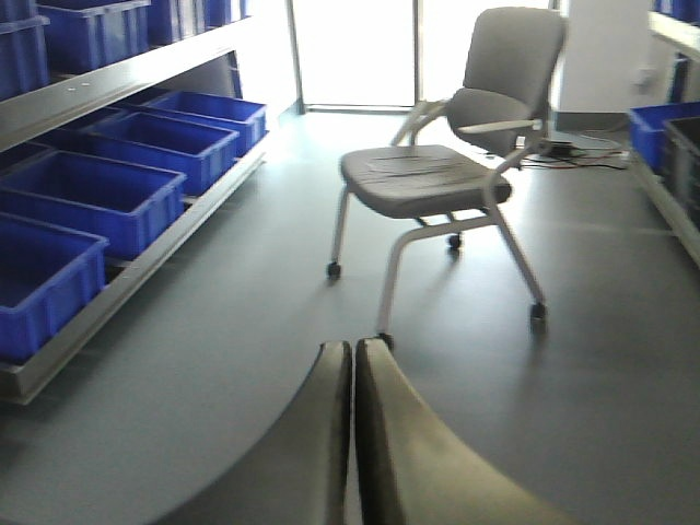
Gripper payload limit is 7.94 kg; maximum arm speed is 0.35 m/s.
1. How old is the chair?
I can't tell the chair's age from a photo.
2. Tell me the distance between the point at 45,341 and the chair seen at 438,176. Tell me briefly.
Straight line: 1.12 m.
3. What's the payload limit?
7.94 kg
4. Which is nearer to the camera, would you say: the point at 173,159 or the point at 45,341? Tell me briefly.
The point at 45,341 is nearer the lens.
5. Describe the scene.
A grey chair with armrests and casters stands on a smooth grey floor in an aisle between shelves. Blue bins line the shelves on the left, and more blue containers are on the right. A dark two-part gripper reaches in from the bottom, and the background is bright.
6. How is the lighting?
It is brightest at the back, where the background looks washed out.
